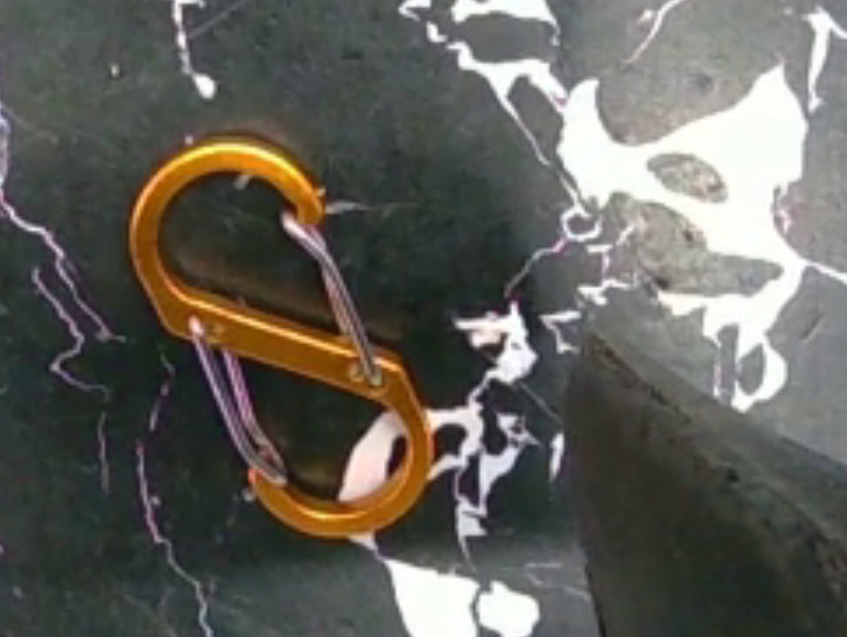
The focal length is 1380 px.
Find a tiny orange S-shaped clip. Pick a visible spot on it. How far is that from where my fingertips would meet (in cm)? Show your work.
Where the fingertips would meet: at (227, 358), depth ≈ 14.9 cm
Tiny orange S-shaped clip: at (236, 334), depth ≈ 15.8 cm
Forward = object depth − fingertip depth = 15.8 − 14.9 = 0.9 cm
Right of the fingertips ≈ 0.1 cm
Down from the fingertips ≈ -0.2 cm
Total distance = √(forward² + right² + down²) = √(0.9² + 0.1² + (-0.2)²) = 0.9 cm
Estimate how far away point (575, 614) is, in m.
0.172
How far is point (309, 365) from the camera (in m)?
0.159
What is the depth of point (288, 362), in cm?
15.9
